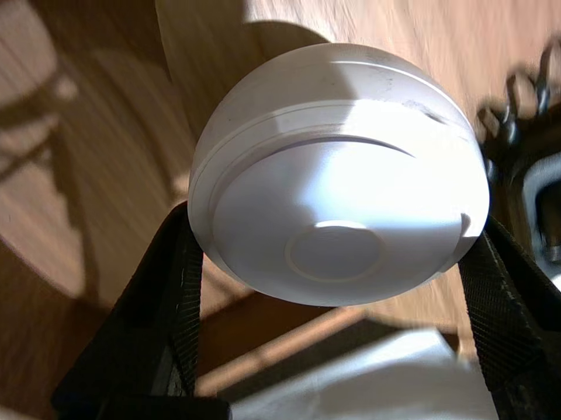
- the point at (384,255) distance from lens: 9.3 centimeters
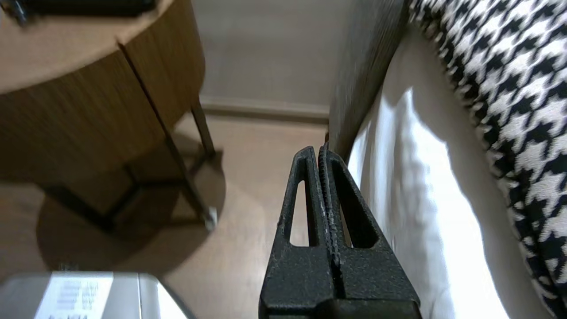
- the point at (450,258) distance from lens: 21.0 centimeters
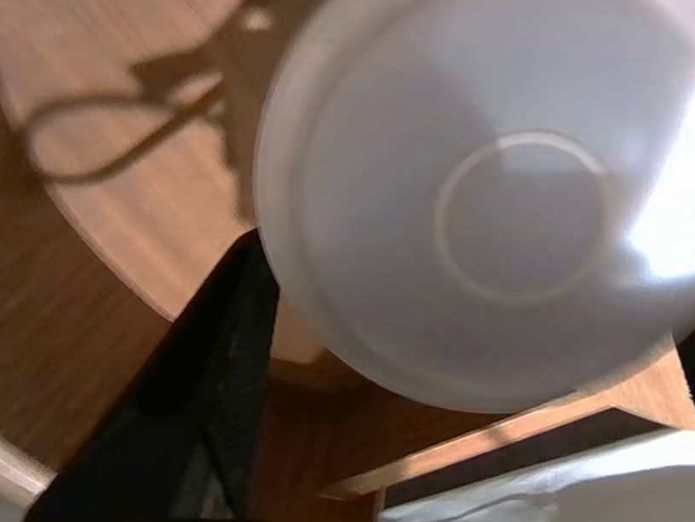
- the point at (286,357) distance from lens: 31.8 centimeters
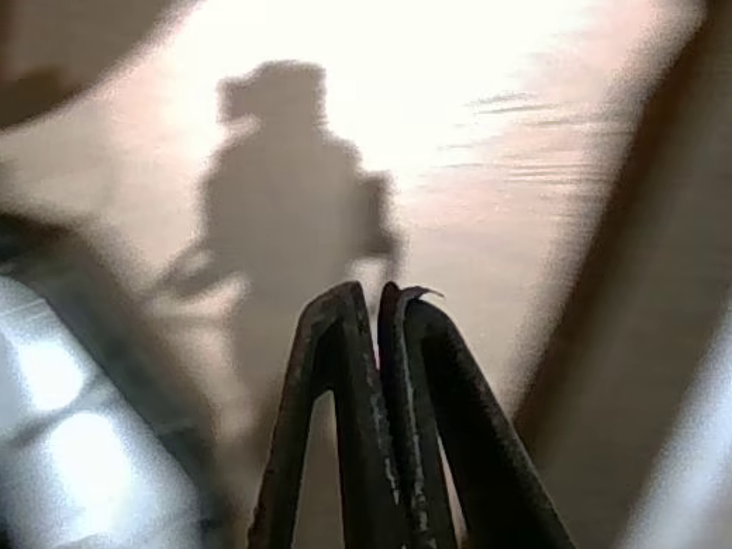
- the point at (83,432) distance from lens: 55.9 centimeters
